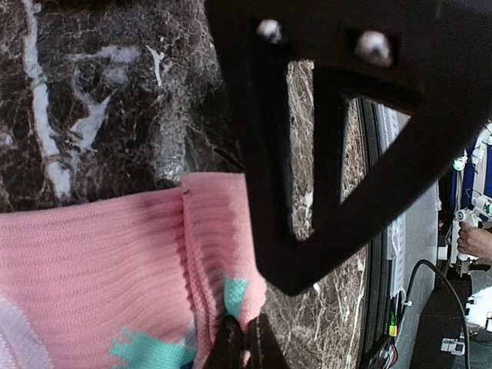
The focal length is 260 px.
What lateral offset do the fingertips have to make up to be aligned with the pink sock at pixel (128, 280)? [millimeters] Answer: 37 millimeters to the left.
